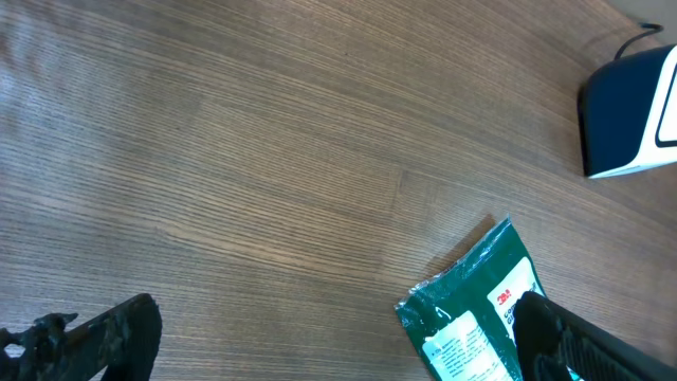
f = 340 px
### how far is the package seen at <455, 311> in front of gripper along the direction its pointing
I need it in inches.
5.7 in.

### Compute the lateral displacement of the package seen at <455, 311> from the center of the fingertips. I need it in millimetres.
About 97 mm to the right.

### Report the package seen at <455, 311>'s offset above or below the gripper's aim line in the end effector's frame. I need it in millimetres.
You'd move 146 mm down.

